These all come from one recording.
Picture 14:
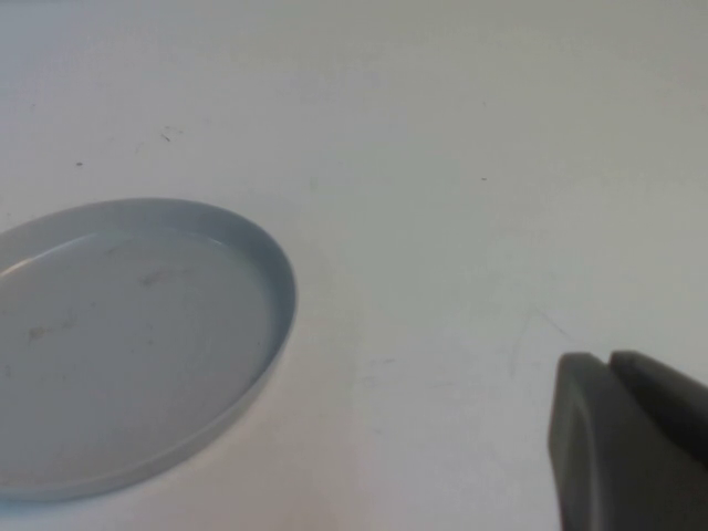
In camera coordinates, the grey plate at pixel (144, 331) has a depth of 313 millimeters.
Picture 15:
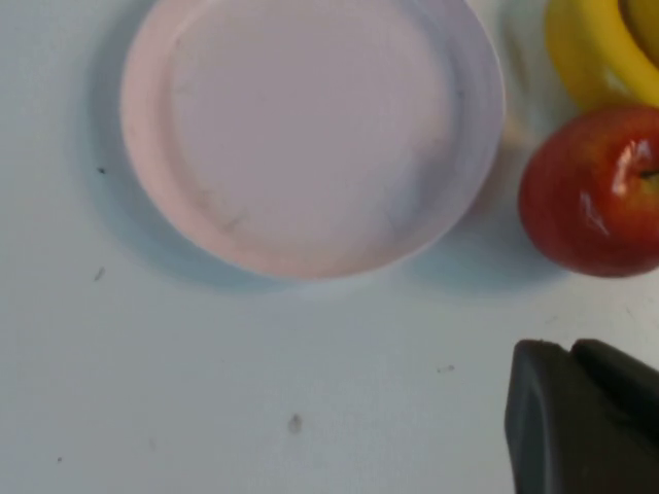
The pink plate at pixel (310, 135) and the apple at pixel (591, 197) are 139 millimeters apart.
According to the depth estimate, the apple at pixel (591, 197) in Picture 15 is 256 millimeters from the camera.
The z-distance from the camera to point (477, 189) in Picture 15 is 317 millimeters.
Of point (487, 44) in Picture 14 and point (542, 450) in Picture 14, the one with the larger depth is point (487, 44) in Picture 14.
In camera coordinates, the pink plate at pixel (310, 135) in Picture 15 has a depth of 322 millimeters.
